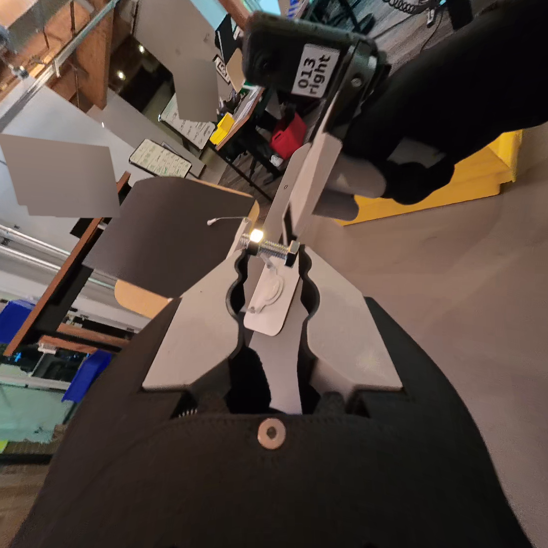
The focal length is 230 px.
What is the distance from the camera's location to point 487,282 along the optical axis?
292mm

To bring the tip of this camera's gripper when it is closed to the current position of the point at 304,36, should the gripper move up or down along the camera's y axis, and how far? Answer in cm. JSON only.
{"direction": "up", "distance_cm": 16.7}

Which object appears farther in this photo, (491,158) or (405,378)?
(491,158)

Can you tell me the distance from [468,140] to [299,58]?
0.145 m

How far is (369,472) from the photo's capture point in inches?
1.72

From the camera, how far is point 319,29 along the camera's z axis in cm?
18.0

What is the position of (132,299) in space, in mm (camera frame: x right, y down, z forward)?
(-303, 55, 493)

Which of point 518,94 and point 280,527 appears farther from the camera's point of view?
point 518,94

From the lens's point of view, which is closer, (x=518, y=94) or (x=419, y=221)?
(x=518, y=94)

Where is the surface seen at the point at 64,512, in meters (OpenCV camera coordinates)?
(-0.038, 0.043, 0.041)

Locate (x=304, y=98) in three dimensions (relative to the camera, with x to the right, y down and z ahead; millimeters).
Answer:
(402, -2321, 3037)

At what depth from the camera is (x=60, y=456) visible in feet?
0.161

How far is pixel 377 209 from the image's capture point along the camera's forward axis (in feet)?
1.431

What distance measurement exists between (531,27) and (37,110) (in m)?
5.358

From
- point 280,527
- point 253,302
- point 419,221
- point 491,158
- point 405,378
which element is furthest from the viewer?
point 253,302

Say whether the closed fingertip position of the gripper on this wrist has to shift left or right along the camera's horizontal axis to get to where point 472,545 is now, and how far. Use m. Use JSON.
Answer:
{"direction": "right", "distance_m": 0.031}

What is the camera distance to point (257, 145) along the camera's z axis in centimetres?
267.2

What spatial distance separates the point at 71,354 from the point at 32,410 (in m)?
0.868

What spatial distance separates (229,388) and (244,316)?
24.05 inches

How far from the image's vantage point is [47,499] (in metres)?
0.044

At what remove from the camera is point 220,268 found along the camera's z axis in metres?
0.111

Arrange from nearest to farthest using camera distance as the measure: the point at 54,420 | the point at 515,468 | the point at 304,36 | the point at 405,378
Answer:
the point at 405,378 → the point at 304,36 → the point at 515,468 → the point at 54,420

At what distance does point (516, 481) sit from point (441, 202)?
0.347 meters

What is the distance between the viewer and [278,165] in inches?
115.16

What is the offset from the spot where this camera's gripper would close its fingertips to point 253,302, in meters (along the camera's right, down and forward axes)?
(-0.060, 0.099, 0.509)

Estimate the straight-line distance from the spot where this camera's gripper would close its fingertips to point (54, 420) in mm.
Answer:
5577

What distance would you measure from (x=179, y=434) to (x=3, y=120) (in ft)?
16.635
